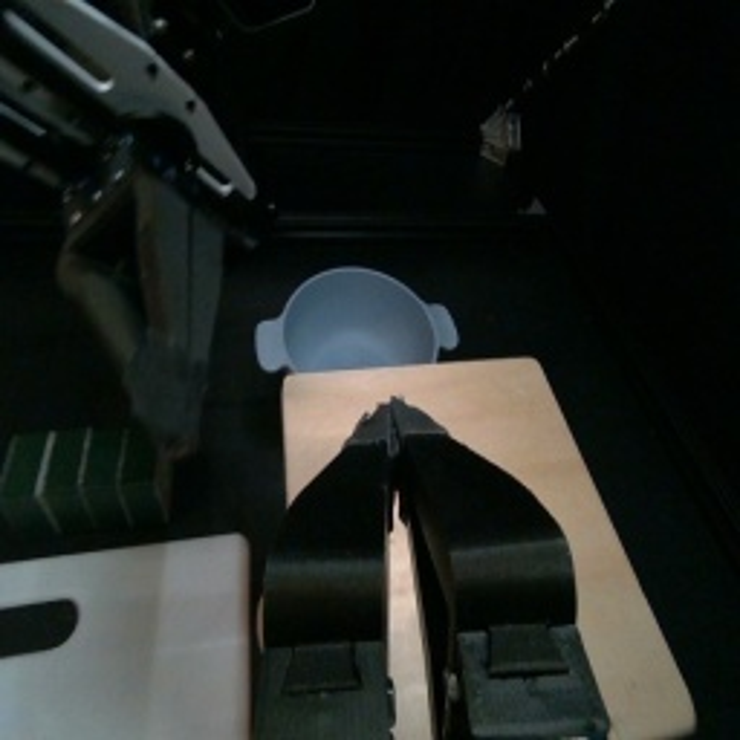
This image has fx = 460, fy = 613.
more remote of the point at (354, 478) and the point at (518, 568) = point at (354, 478)
the point at (437, 651) depth from viewpoint (millimetres) = 103
camera distance difference the point at (475, 432) vs the point at (550, 628) (millimetres) = 167
the point at (423, 435) camera distance (millimetres) = 112
the point at (489, 625) camera depth (millimetres) = 72
dist the point at (475, 432) to the point at (354, 478) (millimetres) = 155
